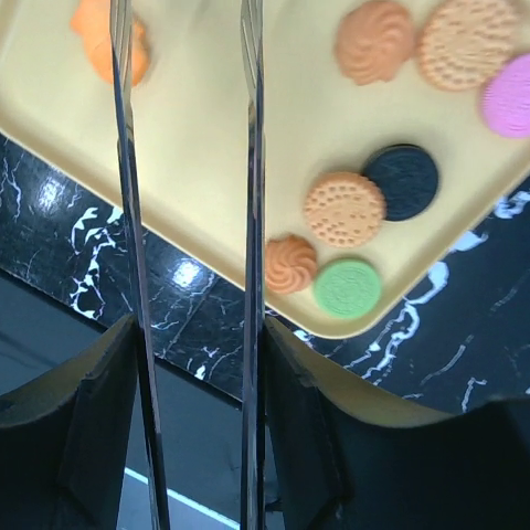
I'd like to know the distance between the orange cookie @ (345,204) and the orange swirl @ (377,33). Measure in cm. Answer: About 9.2 cm.
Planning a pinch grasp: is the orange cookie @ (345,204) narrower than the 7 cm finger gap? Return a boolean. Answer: True
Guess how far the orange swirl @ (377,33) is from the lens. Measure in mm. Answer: Roughly 227 mm.
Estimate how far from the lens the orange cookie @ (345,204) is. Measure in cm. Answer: 25.9 cm from the camera.
